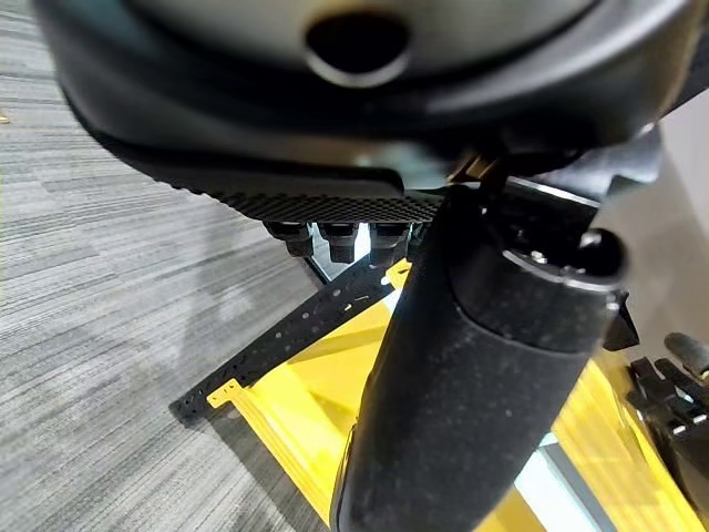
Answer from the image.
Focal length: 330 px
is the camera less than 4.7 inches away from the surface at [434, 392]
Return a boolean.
true
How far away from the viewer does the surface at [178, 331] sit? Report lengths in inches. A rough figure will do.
roughly 25 inches
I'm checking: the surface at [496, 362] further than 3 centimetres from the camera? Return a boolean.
true
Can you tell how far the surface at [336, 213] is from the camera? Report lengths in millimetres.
roughly 81 millimetres
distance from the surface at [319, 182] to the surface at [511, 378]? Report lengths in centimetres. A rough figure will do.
roughly 5 centimetres
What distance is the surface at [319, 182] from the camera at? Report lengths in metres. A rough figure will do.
roughly 0.06 metres
